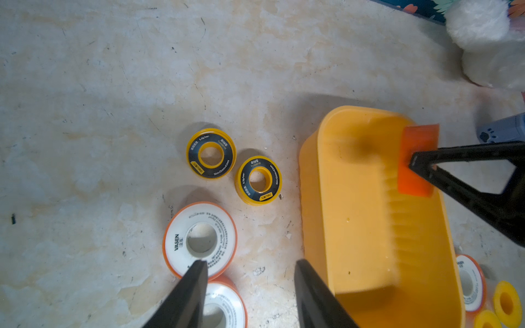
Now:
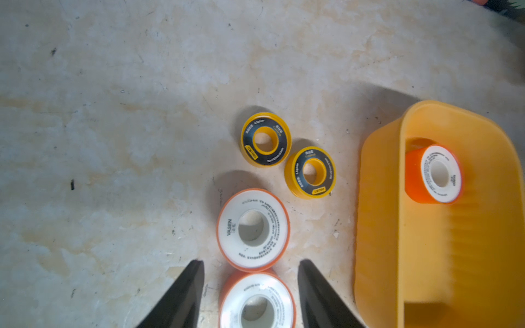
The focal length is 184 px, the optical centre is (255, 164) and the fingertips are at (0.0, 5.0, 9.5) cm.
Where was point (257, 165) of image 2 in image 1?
[206, 179]
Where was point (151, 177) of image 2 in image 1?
[98, 202]
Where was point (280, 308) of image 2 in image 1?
[232, 313]
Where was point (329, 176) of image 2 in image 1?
[275, 182]
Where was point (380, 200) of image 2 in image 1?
[316, 200]
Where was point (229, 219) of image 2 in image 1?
[176, 234]
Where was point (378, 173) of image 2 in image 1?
[314, 176]
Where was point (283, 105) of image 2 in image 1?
[230, 119]
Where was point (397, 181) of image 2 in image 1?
[319, 183]
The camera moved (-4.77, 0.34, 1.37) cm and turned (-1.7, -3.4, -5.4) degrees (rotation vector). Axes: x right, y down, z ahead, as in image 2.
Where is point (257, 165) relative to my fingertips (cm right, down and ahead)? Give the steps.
Same point in image 1: (206, 179)
Lens distortion: small
Corrected for the turn = (206, 179) rotated by (1.7, 3.4, 5.4) degrees = (217, 169)
Parallax in x = 217 - 257 = -40 px
Pixels from centre = 217 - 255 = -38 px
Depth = (focal length * move right - pixels from centre * move ahead) / parallax = (184 * (-4.77) - (-38) * 1.37) / (-40) = (-877.68 - (-52.06)) / (-40) = -825.62 / (-40) = 20.6 cm
Right of the camera = (x - centre x) * depth / focal length = (257 - 255) * 20.6 / 184 = 0.2 cm
Down from the camera = (y - centre y) * depth / focal length = (165 - 164) * 20.6 / 184 = 0.1 cm
Offset = (right, down, depth) - fingertips = (0.2, 0.1, 20.6) - (0.0, 5.0, 9.5) = (0.2, -4.9, 11.1) cm
Would closing now pinch that exact spot? no
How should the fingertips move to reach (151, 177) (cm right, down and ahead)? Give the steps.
Same point in image 1: (98, 202)
Lens distortion: small
Corrected for the turn = (98, 202) rotated by (1.7, 3.4, 5.4) degrees = (114, 181)
Parallax in x = 114 - 151 = -37 px
Pixels from centre = 114 - 255 = -141 px
Depth = (focal length * move right - pixels from centre * move ahead) / parallax = (184 * (-4.77) - (-141) * 1.37) / (-37) = (-877.68 - (-193.17)) / (-37) = -684.51 / (-37) = 18.5 cm
Right of the camera = (x - centre x) * depth / focal length = (151 - 255) * 18.5 / 184 = -10.5 cm
Down from the camera = (y - centre y) * depth / focal length = (177 - 164) * 18.5 / 184 = 1.3 cm
Offset = (right, down, depth) - fingertips = (-10.5, 1.3, 18.5) - (0.0, 5.0, 9.5) = (-10.5, -3.7, 9.0) cm
Would closing now pinch that exact spot? no
